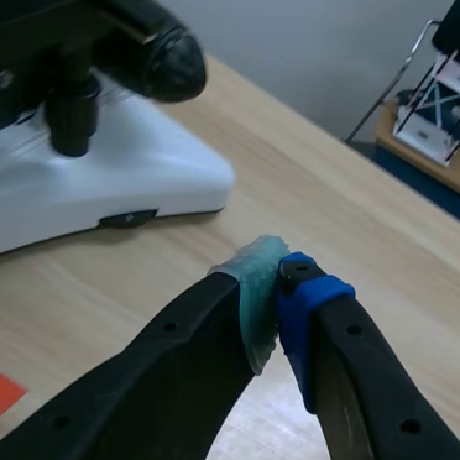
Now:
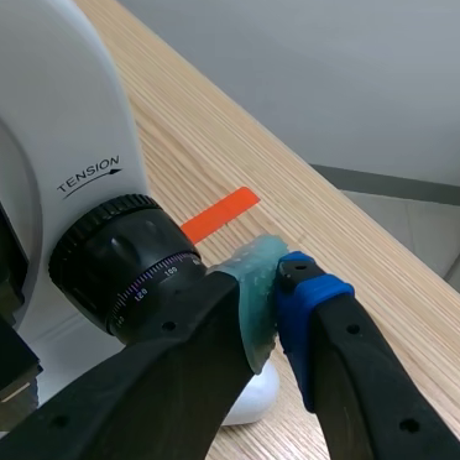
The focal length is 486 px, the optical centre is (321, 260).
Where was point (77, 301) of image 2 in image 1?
[117, 62]
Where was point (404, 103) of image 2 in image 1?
[249, 54]
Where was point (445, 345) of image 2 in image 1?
[338, 172]
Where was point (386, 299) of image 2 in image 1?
[290, 144]
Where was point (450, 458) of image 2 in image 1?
on the gripper
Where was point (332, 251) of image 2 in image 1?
[242, 113]
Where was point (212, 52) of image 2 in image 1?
out of view
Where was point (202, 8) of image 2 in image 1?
out of view
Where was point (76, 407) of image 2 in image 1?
on the gripper
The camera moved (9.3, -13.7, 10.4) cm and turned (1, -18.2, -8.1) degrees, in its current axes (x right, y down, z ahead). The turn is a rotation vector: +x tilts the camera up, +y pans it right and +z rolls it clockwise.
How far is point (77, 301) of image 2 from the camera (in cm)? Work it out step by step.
Same point in image 1: (117, 62)
Lens distortion: small
Without the rotation = (117, 62) rotated by (-1, 18.2, 8.1) degrees = (309, 70)
Parallax in x = 309 − 77 = 232 px
Pixels from centre = 309 − 321 = -12 px
Depth = (focal length × move right − pixels from centre × move ahead) ÷ parallax = (486 × 9.3 − (-12) × 10.4) ÷ 232 = (4519.8 − (-124.8)) ÷ 232 = 4644.6 ÷ 232 = 20.0 cm
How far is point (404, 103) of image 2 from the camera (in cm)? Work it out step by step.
Same point in image 1: (249, 54)
Lens distortion: small
Without the rotation = (249, 54) rotated by (-1, 18.2, 8.1) degrees = (434, 64)
Parallax in y = 64 − 103 = -39 px
Pixels from centre = 64 − 260 = -196 px
Depth = (focal length × move down − pixels from centre × move ahead) ÷ parallax = (486 × (-13.7) − (-196) × 10.4) ÷ (-39) = (-6658.2 − (-2038.4)) ÷ (-39) = -4619.8 ÷ (-39) = 118.5 cm
